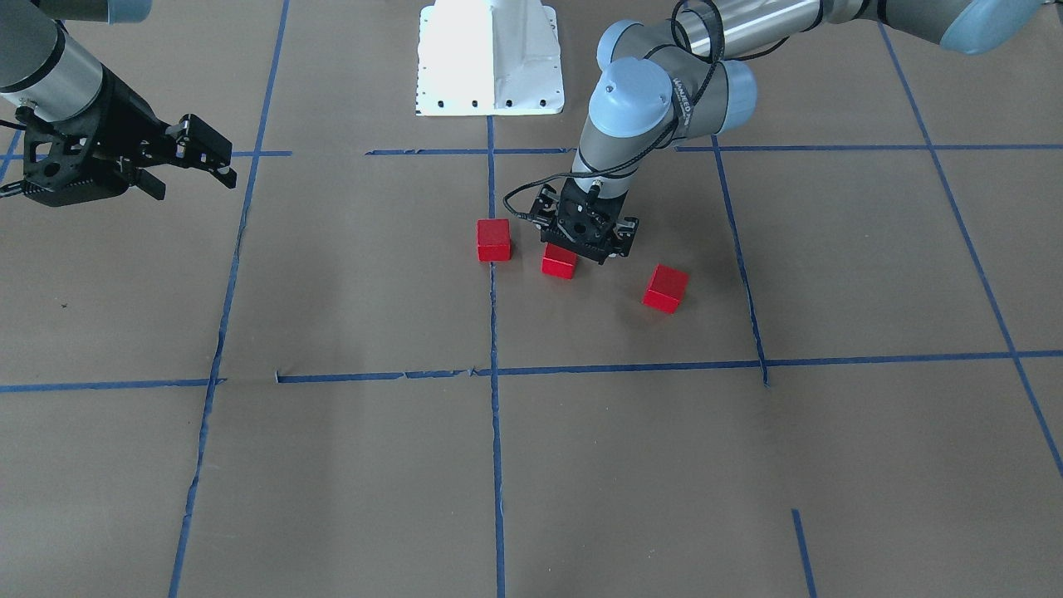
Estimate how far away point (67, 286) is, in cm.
85.7
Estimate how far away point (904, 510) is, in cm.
78.0
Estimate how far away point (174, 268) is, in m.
0.880
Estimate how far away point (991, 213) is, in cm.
99.6
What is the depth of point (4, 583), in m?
0.700
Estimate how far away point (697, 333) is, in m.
0.877
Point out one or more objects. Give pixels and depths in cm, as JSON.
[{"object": "short horizontal blue tape", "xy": [160, 382], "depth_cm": 80.9}, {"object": "centre vertical blue tape", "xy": [498, 479], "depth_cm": 77.6}, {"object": "wrinkled vertical blue tape", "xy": [722, 178], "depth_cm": 99.7}, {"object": "torn horizontal blue tape", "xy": [340, 377], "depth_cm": 82.0}]
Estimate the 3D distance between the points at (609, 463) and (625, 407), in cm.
8.2
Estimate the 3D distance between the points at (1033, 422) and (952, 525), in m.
0.220
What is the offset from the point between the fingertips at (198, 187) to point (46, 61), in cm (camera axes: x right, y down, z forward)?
0.1, -5.9, -21.0
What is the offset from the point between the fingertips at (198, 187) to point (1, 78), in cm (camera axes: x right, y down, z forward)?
-2.6, -4.1, -22.1
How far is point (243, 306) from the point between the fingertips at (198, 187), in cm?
23.4
